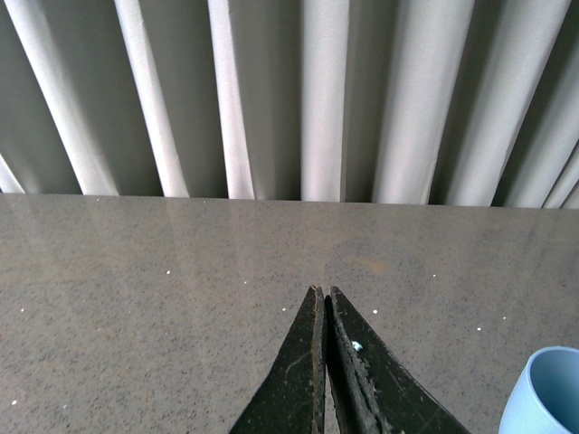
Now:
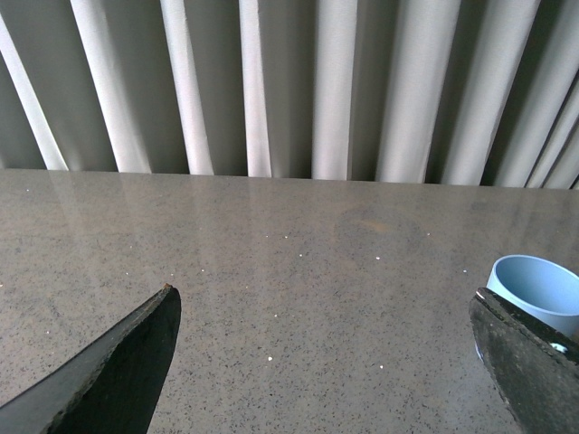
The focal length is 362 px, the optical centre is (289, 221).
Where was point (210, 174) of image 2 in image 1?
[185, 196]
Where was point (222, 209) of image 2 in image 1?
[195, 243]
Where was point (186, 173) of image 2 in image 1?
[159, 195]
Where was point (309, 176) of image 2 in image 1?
[298, 197]
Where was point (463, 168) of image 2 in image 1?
[473, 188]
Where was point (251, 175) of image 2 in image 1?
[231, 197]
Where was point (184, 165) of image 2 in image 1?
[157, 184]
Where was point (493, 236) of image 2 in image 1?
[510, 277]
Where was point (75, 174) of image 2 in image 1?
[31, 199]
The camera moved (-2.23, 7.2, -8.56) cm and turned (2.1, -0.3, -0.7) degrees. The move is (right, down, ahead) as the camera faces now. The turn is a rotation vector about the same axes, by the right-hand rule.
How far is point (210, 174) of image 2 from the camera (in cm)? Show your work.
In image 1: (185, 196)
Lens distortion: small
Without the rotation = (185, 196) rotated by (-2.1, 0.3, 0.7) degrees = (187, 208)
Shift in y = 208 - 174 = 34 px
Pixels from centre = 208 - 221 = -13 px
Depth = (focal length * move down - pixels from centre * move ahead) / shift = (362 * 7.2 - (-13) * (-8.56)) / 34 = (2606.4 - 111.28) / 34 = 2495.12 / 34 = 73.4 cm
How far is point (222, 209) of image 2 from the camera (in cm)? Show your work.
In image 1: (195, 243)
Lens distortion: small
Without the rotation = (195, 243) rotated by (-2.1, 0.3, 0.7) degrees = (196, 255)
Shift in y = 255 - 209 = 46 px
Pixels from centre = 255 - 221 = 34 px
Depth = (focal length * move down - pixels from centre * move ahead) / shift = (362 * 7.2 - 34 * (-8.56)) / 46 = (2606.4 - (-291.04)) / 46 = 2897.44 / 46 = 63.0 cm
